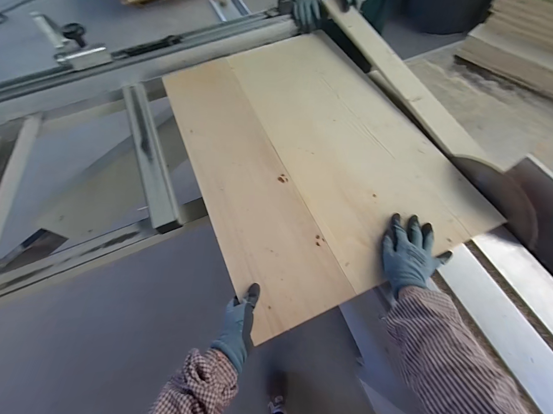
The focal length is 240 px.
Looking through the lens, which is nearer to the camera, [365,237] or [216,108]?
[365,237]

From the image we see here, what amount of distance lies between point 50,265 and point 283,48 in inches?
34.26

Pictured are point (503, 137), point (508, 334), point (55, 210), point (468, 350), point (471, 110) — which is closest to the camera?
point (468, 350)

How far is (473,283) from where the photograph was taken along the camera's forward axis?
0.471m

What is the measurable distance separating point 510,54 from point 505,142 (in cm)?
30.3

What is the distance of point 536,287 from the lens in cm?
46.5

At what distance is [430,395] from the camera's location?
0.886 feet

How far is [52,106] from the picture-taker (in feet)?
2.431

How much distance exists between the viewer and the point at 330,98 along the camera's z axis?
0.681 metres

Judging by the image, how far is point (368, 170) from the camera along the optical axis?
1.892 ft

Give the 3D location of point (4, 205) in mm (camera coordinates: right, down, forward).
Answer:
(-695, -5, 615)

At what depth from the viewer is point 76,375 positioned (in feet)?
4.049

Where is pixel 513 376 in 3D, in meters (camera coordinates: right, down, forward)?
(0.405, 0.290, 0.410)

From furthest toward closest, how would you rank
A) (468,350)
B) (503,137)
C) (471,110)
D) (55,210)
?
(55,210), (471,110), (503,137), (468,350)

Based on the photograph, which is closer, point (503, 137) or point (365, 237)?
point (365, 237)

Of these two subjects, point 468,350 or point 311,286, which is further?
point 311,286

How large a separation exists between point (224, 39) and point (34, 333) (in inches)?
58.94

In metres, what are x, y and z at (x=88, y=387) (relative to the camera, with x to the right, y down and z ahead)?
(-0.993, 0.957, 1.270)

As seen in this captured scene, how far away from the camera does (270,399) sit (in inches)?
39.86

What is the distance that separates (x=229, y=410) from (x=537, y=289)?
1.122m

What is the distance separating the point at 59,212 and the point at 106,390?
1.072m

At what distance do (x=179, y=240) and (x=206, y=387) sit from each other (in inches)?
55.23

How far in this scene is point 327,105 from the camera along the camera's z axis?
2.215 feet
